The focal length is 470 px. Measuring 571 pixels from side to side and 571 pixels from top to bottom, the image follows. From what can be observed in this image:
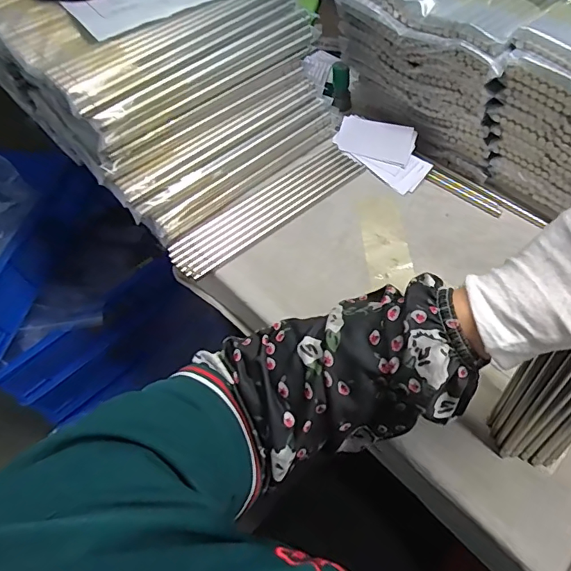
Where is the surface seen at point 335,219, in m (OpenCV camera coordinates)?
(0.055, -0.071, 0.493)

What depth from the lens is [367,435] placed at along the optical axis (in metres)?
0.314

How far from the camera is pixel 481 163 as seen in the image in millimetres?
479

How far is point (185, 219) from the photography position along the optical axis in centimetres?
49.7

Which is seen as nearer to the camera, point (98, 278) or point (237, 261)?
point (237, 261)

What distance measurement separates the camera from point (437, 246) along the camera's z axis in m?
0.467

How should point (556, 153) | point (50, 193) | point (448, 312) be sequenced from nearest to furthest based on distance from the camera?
point (448, 312) < point (556, 153) < point (50, 193)

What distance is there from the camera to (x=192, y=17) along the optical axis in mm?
415

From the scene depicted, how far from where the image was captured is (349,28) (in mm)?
480

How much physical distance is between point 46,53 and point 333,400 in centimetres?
37.6

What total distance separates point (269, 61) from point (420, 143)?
0.191 metres

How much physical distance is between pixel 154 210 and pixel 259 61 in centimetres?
17.8

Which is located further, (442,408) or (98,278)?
(98,278)

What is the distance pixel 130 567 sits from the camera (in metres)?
0.193

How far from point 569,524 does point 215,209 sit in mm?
418

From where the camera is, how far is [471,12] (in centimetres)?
37.8

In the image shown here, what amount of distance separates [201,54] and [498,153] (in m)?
0.304

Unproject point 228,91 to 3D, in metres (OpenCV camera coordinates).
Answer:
(-0.054, -0.188, 0.447)

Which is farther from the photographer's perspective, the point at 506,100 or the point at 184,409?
the point at 506,100

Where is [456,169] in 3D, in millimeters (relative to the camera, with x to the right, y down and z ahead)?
(197, -133, 511)

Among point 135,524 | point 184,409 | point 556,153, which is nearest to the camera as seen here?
point 135,524

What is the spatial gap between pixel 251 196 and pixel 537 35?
31.8 centimetres

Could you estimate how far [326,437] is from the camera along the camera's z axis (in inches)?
12.06
